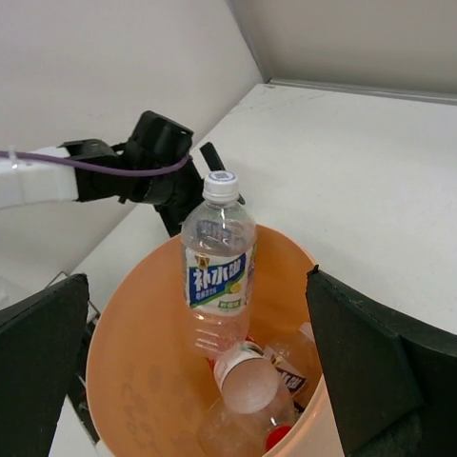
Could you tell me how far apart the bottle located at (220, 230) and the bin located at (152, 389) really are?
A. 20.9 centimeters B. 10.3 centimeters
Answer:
A.
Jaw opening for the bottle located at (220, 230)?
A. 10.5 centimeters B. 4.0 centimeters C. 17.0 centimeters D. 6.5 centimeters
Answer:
D.
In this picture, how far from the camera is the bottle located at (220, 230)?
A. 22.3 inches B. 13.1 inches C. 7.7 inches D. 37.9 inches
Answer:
B.
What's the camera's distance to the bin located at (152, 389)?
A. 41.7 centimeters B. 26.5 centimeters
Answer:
A.
